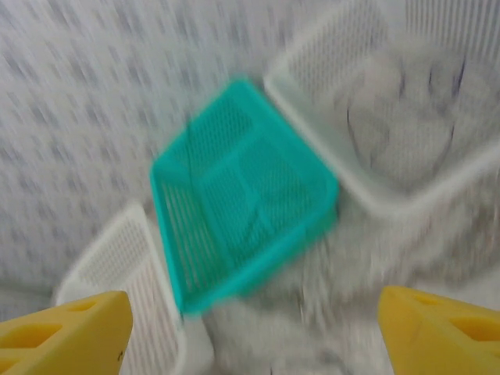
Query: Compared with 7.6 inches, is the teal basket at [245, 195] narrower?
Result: no
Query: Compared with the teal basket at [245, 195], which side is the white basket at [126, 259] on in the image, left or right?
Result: left
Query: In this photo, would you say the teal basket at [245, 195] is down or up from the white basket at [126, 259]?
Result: up
